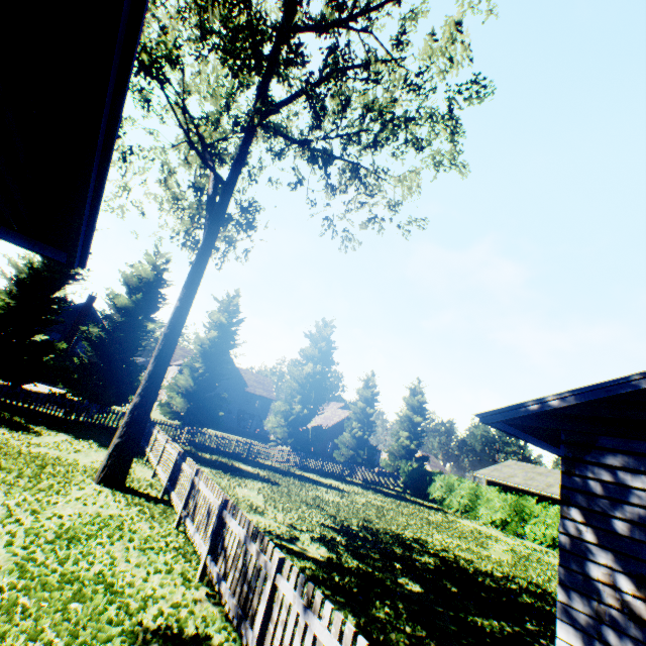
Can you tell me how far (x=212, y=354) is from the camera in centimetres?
2541

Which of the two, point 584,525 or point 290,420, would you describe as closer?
point 584,525

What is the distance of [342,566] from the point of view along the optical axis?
8617 mm

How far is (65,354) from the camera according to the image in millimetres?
41219

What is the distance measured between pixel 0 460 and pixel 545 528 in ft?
102

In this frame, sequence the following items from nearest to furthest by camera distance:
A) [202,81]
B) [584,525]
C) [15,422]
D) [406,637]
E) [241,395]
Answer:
1. [584,525]
2. [406,637]
3. [15,422]
4. [202,81]
5. [241,395]

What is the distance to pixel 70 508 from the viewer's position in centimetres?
751

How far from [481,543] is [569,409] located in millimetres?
16117

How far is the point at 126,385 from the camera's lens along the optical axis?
20.4 metres

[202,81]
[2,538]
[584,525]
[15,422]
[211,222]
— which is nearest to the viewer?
[584,525]

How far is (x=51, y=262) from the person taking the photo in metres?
20.3

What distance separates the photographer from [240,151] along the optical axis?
12.0 metres

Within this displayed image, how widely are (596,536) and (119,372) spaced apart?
2290 cm

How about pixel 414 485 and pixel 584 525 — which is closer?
pixel 584 525

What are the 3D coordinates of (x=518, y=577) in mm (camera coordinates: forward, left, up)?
(12523, -7573, -9882)

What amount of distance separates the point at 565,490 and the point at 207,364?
23.0 m

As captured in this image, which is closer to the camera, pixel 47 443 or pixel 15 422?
pixel 47 443

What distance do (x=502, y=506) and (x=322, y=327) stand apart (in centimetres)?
2086

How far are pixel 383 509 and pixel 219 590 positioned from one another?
15.8 metres

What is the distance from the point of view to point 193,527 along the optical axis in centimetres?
727

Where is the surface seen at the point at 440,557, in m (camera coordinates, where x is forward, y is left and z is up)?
(11.95, -4.35, -8.68)

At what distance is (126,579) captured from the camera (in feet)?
18.0

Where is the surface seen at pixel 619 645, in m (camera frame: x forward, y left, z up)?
(4.32, -3.96, -4.31)
